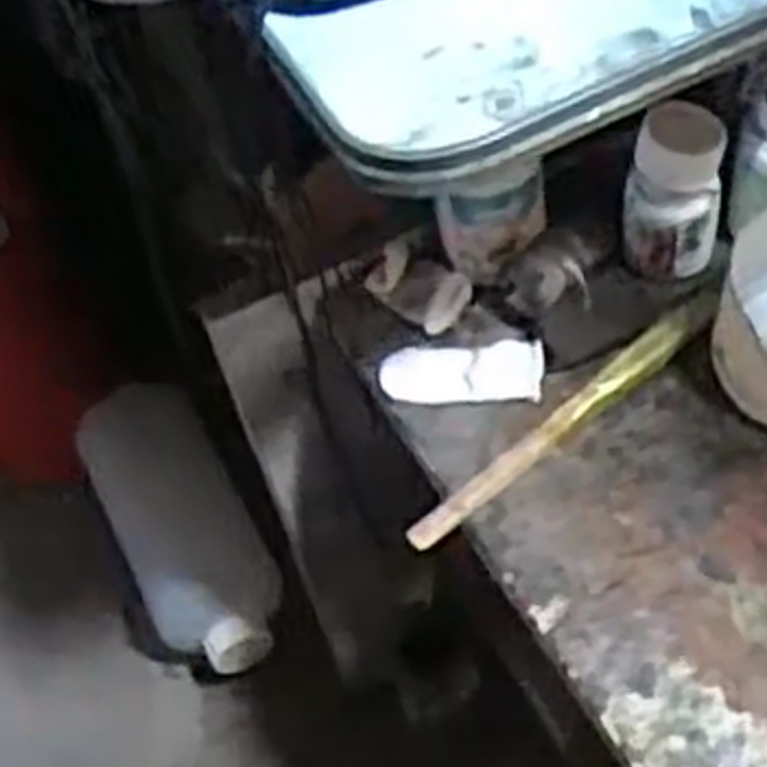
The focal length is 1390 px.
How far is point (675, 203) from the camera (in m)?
0.612
